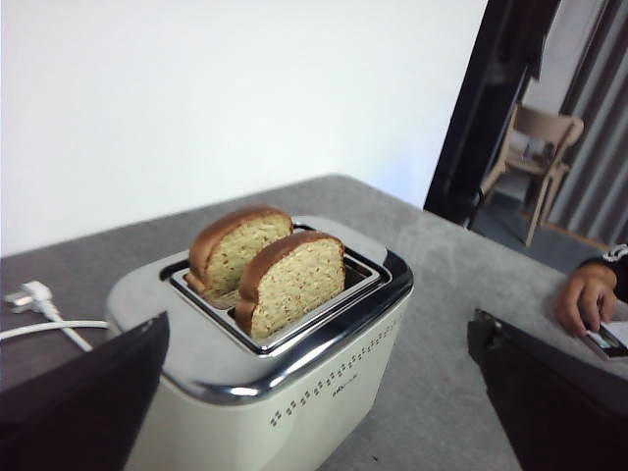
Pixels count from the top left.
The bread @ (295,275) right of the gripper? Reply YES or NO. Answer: NO
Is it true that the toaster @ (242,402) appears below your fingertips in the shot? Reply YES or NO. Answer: YES.
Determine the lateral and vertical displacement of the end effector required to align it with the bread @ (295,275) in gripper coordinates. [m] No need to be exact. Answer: You'd move 0.02 m left and 0.07 m down.
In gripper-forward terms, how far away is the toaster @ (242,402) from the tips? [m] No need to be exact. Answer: About 0.10 m, forward only.
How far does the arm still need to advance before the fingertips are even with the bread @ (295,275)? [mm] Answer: The bread @ (295,275) is 183 mm ahead.
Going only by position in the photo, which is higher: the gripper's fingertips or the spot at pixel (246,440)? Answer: In the photo, the gripper's fingertips appear higher than the spot at pixel (246,440).
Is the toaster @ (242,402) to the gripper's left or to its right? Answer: The toaster @ (242,402)? left.
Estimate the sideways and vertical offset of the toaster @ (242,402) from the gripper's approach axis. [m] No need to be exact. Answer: Move 0.05 m left and 0.11 m down.
